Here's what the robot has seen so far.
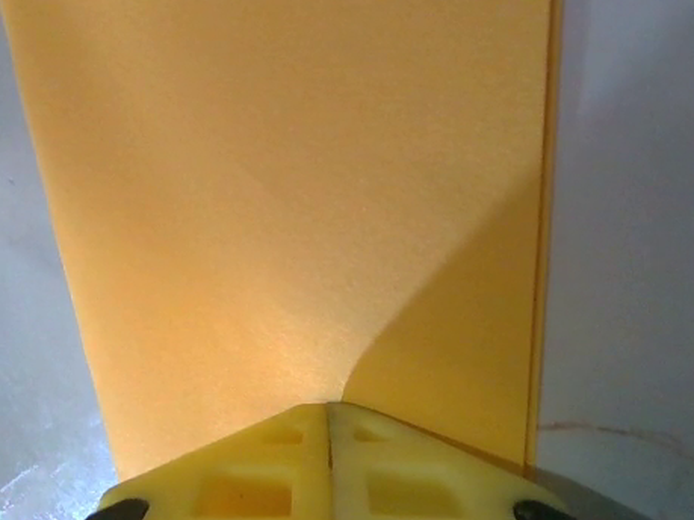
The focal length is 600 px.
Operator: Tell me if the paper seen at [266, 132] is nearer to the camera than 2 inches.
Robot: no
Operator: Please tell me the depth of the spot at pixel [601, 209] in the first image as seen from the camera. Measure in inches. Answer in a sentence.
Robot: The image puts the spot at pixel [601, 209] in the first image at a depth of 2.2 inches.
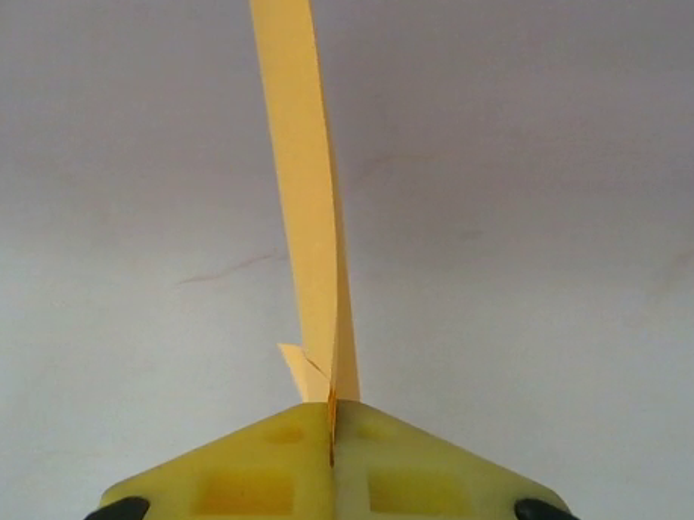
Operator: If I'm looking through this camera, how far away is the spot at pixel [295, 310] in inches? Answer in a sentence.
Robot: The spot at pixel [295, 310] sits 8.6 inches from the camera.
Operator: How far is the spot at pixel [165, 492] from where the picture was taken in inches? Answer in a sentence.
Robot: The distance from the camera to the spot at pixel [165, 492] is 2.6 inches.
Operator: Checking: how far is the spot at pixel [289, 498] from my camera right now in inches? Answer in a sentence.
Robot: The range from the camera to the spot at pixel [289, 498] is 2.7 inches.
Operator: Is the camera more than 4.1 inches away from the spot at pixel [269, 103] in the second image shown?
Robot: yes
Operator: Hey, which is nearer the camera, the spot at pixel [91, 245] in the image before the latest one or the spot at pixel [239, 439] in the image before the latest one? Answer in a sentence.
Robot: Of the spot at pixel [91, 245] in the image before the latest one and the spot at pixel [239, 439] in the image before the latest one, the one in front from the camera's view is the spot at pixel [239, 439] in the image before the latest one.
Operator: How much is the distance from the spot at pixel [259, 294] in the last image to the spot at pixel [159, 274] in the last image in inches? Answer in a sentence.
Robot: The actual distance between the spot at pixel [259, 294] in the last image and the spot at pixel [159, 274] in the last image is close to 1.6 inches.
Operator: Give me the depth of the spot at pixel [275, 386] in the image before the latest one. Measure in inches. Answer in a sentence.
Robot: The spot at pixel [275, 386] in the image before the latest one sits 3.9 inches from the camera.
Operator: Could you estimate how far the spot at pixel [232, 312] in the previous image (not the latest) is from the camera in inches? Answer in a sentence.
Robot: From where the picture was taken, the spot at pixel [232, 312] in the previous image (not the latest) is about 3.9 inches away.
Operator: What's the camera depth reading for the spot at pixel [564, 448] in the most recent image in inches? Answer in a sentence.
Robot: The camera is separated from the spot at pixel [564, 448] in the most recent image by 8.1 inches.
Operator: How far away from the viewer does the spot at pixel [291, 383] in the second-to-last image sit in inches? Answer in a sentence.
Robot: From where the picture was taken, the spot at pixel [291, 383] in the second-to-last image is about 3.8 inches away.
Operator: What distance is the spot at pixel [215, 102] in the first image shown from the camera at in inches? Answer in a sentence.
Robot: The spot at pixel [215, 102] in the first image shown is at a depth of 3.2 inches.
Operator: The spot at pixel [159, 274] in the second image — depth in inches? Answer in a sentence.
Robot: The distance between the lens and the spot at pixel [159, 274] in the second image is 8.9 inches.
